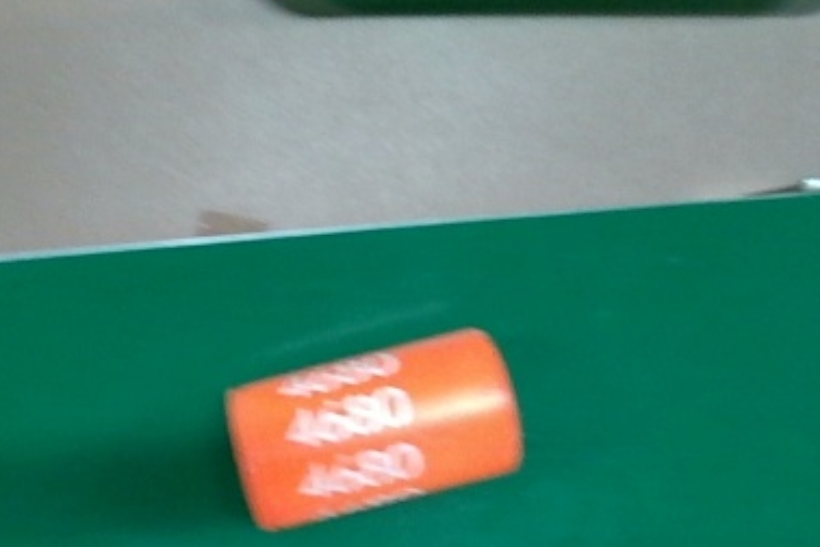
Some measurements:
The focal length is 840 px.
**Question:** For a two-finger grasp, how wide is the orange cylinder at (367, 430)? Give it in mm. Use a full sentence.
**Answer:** To fit around the orange cylinder at (367, 430), the fingers should spread 44 millimeters.

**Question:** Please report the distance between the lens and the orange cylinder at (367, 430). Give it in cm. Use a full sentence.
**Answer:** The orange cylinder at (367, 430) lies at roughly 24.4 centimeters from the camera.

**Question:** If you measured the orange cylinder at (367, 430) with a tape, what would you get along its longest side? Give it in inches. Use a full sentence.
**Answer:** In the real world, the longest dimension of the orange cylinder at (367, 430) is about 3.3 inches.

